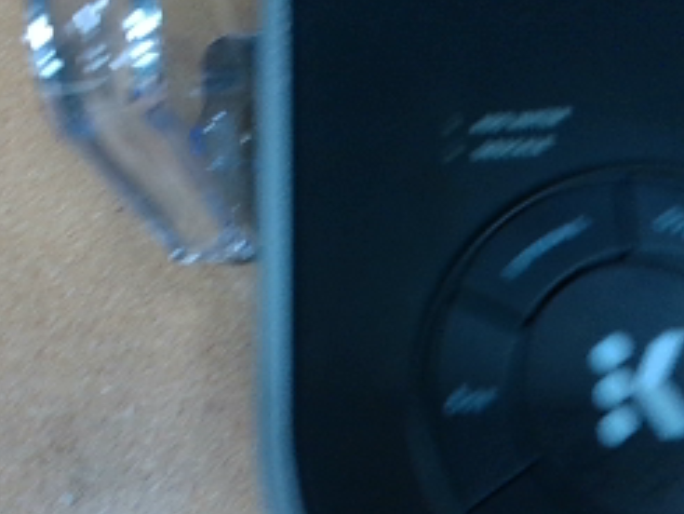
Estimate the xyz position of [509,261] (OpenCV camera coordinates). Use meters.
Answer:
(0.027, 0.001, 0.136)

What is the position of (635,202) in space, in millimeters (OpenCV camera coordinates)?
(47, -9, 137)

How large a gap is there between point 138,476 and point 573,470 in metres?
0.344

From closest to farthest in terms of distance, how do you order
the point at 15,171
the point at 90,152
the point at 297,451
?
the point at 297,451
the point at 90,152
the point at 15,171

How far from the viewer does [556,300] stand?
0.134 m

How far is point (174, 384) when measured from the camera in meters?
0.444

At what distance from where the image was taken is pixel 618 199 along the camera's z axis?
13.8 centimetres

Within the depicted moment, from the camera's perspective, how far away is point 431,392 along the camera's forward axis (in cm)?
13.2

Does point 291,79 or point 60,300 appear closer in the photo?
point 291,79

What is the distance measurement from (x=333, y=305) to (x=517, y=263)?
3.0 cm

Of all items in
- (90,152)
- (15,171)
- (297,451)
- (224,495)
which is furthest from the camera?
(15,171)

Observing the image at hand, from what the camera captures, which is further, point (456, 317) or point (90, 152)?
point (90, 152)

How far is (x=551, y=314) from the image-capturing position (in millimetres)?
133

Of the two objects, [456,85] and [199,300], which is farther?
[199,300]

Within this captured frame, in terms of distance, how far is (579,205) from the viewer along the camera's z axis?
13.8cm

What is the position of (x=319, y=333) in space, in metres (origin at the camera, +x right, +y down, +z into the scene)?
(-0.004, 0.012, 0.136)

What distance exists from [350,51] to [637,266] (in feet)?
0.199

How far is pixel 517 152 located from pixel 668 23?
3.5 centimetres

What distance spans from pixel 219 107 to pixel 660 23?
0.129 meters

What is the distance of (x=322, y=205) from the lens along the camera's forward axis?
0.142 m

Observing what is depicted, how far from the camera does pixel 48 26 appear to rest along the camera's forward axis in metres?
0.200

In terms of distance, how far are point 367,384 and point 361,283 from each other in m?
0.016

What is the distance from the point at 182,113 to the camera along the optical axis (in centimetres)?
21.6
